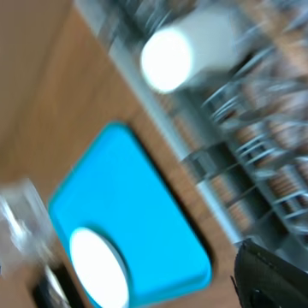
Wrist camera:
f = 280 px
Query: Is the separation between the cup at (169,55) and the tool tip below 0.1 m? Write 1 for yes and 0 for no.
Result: 0
